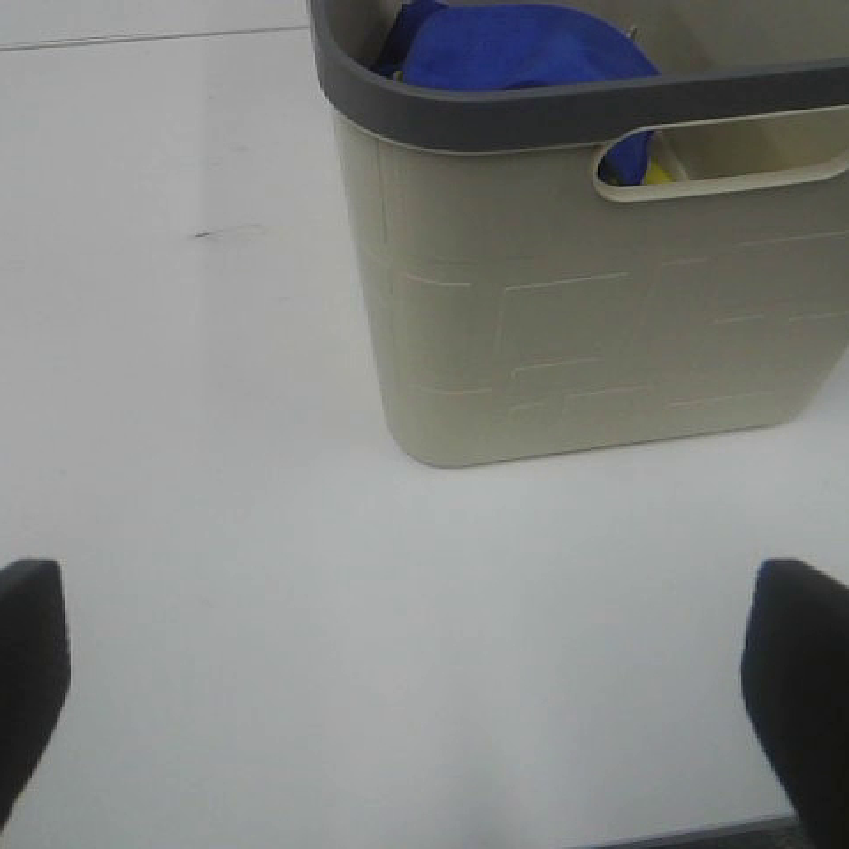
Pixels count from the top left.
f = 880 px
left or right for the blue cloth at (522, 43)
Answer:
right
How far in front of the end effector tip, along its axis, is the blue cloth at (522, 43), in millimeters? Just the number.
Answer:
431
